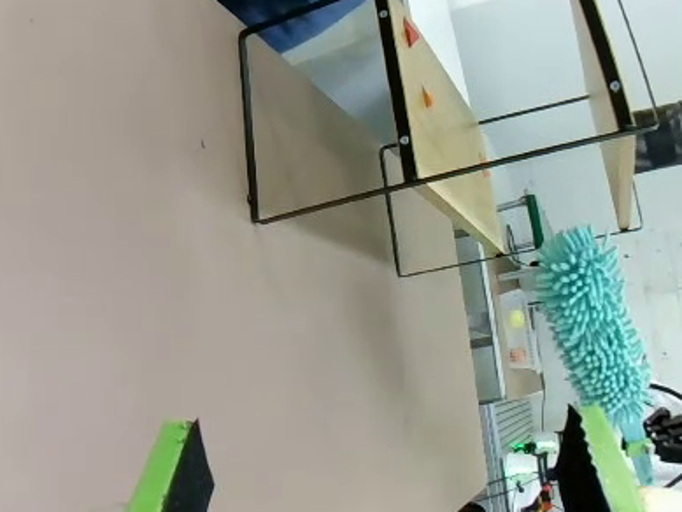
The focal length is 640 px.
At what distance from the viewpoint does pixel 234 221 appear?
0.546 meters

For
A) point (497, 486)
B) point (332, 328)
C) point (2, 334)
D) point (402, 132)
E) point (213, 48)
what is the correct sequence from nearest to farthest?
1. point (2, 334)
2. point (402, 132)
3. point (213, 48)
4. point (332, 328)
5. point (497, 486)

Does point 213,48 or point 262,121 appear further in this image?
point 262,121

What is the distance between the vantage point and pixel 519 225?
8.597ft

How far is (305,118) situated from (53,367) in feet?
1.569

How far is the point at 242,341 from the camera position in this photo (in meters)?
0.520

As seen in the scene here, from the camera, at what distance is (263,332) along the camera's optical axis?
0.554 meters

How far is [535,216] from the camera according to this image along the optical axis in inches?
93.70

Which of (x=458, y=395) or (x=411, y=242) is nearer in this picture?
(x=411, y=242)

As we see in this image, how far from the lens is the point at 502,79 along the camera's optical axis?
99.12 inches

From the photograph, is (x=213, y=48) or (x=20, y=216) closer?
(x=20, y=216)

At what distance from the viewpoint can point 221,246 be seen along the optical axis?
0.523 metres

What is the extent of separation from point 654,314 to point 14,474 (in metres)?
3.252

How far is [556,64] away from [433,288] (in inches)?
66.57

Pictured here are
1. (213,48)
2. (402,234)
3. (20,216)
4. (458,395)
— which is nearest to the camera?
(20,216)

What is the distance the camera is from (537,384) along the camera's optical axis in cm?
241.1

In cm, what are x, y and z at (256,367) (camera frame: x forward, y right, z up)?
(53.4, -7.2, -9.5)

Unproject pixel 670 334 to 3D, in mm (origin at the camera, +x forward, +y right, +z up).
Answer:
(2946, 1690, -399)

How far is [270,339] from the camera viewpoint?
56.4 centimetres

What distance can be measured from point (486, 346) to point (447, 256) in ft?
3.261

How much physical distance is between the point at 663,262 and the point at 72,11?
3.217 meters

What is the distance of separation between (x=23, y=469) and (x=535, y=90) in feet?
8.600

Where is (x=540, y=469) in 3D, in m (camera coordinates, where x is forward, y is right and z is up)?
(2.066, 0.699, -0.745)
